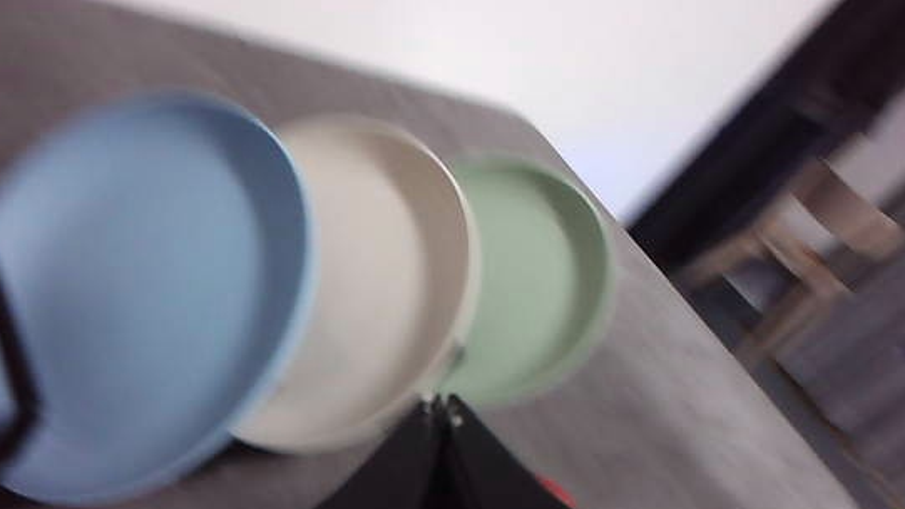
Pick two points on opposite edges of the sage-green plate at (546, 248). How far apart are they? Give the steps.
Actual size ≈ 17.9 cm
Opposite edges: (525, 396), (535, 165)
Size in the image = √((535 - 525)² + (396 - 165)²) = 231 px
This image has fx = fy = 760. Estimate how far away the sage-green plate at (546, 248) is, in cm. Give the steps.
Depth = focal length × actual size / size in the image = 760 × 17.9 / 231 = 58.9 cm
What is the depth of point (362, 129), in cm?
46.1
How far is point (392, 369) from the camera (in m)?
0.42
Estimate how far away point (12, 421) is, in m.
0.32
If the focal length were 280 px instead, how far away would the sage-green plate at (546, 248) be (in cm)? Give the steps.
Depth = focal length × actual size / size in the image = 280 × 17.9 / 231 = 21.7 cm
